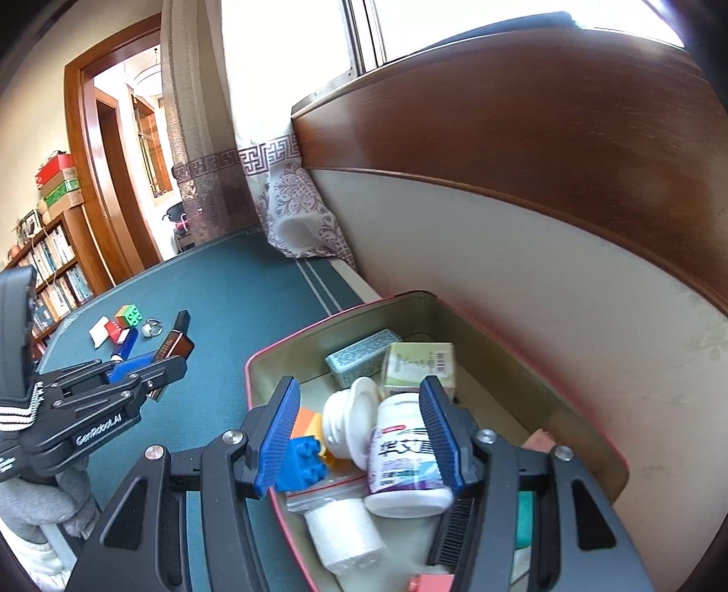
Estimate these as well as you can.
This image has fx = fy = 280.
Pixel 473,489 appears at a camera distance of 6 cm.
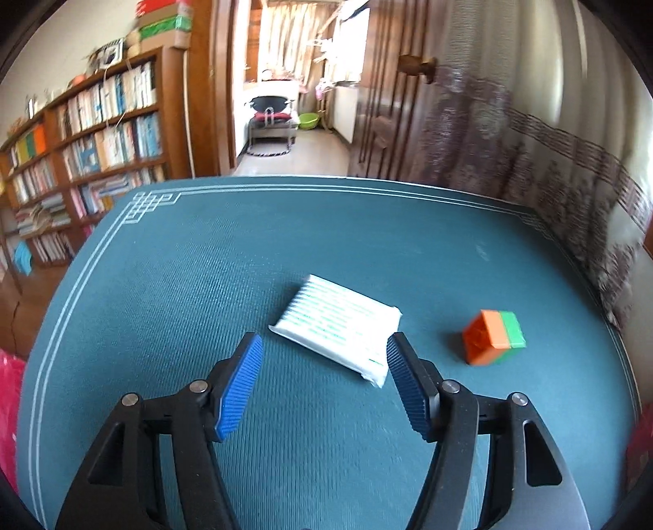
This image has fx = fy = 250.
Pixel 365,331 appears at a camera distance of 16 cm.
